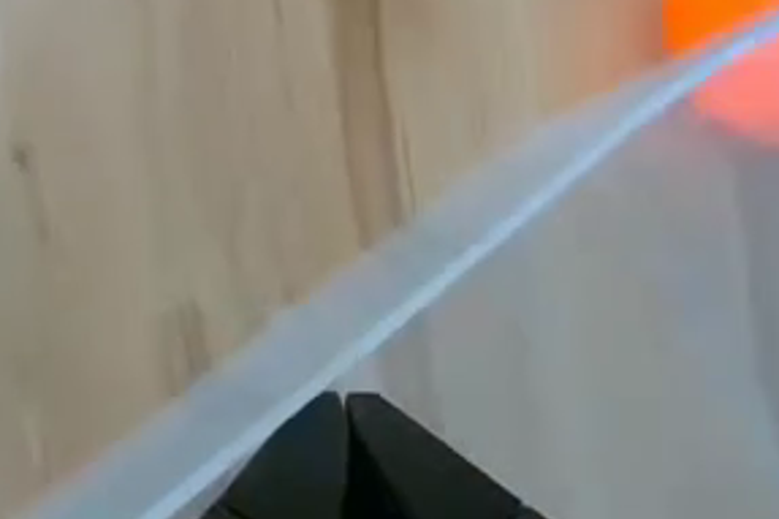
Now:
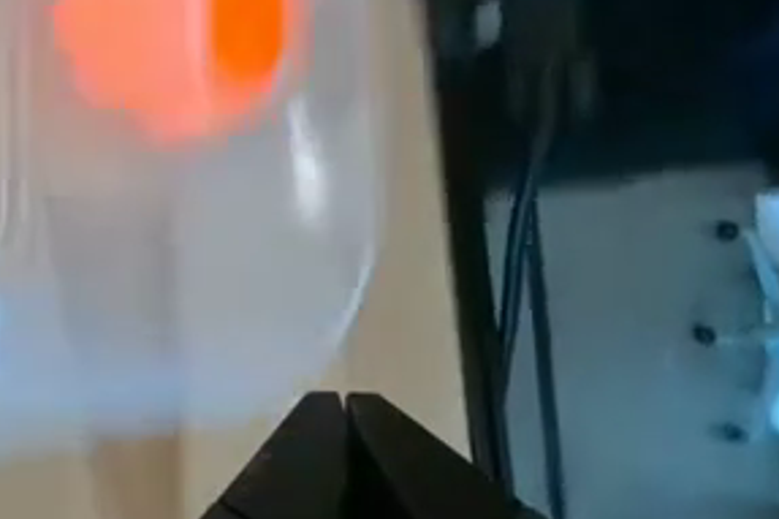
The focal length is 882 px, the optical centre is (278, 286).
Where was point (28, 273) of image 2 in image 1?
[730, 226]
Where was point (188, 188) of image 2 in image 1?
out of view
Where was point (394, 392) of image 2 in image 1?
out of view
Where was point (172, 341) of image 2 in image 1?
out of view
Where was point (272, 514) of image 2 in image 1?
on the gripper
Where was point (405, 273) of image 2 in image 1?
out of view
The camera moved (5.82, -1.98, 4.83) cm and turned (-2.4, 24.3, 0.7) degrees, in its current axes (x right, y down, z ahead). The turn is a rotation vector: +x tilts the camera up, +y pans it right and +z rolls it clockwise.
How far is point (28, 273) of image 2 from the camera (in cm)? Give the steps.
In image 1: (730, 226)
Lens distortion: small
Without the rotation = (730, 226) rotated by (2.4, -24.3, -0.7) degrees = (322, 194)
Disparity in x = 322 - 28 = 294 px
Pixels from centre = 322 - 278 = 44 px
Depth = (focal length × move right - pixels from centre × move ahead) / disparity = (882 × 5.82 - 44 × 4.83) / 294 = (5133.24 - 212.52) / 294 = 4920.72 / 294 = 16.7 cm
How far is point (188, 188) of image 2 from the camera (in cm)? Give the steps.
In image 1: out of view, so can't triangulate
Depth ≈ 19.3 cm
